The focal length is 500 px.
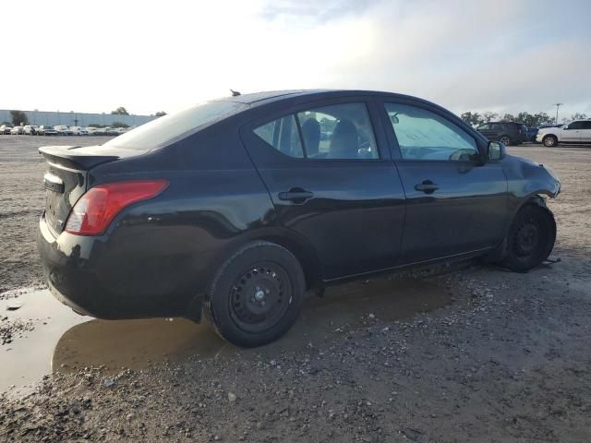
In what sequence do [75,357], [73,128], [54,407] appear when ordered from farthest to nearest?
1. [73,128]
2. [75,357]
3. [54,407]

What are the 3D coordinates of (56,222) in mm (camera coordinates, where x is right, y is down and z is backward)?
(-1453, 8, -3041)

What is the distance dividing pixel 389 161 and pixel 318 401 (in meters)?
1.92

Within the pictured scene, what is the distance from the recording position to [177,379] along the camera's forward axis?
297 cm

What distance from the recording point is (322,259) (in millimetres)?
3523

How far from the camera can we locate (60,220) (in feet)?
9.80

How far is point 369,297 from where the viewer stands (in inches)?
170

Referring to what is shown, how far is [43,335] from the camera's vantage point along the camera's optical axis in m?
3.57

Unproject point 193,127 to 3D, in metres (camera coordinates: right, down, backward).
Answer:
(-0.67, -0.62, -3.28)

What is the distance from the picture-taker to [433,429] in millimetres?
2514

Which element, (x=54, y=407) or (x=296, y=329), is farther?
(x=296, y=329)

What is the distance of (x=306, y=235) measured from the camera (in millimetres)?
3389

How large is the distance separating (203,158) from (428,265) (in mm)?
2157

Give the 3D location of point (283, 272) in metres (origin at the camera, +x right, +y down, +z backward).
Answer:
(-0.08, 0.35, -3.37)

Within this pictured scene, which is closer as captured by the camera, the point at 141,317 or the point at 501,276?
the point at 141,317

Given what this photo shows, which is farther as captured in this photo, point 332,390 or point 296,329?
point 296,329

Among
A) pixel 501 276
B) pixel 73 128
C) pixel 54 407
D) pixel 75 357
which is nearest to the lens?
pixel 54 407

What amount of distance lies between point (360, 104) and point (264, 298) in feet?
5.49

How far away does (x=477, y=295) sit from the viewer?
14.1 ft

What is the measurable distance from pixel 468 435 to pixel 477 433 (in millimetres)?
53

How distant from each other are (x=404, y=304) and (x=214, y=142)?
2110mm

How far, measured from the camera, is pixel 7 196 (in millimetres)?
9422

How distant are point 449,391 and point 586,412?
2.29ft
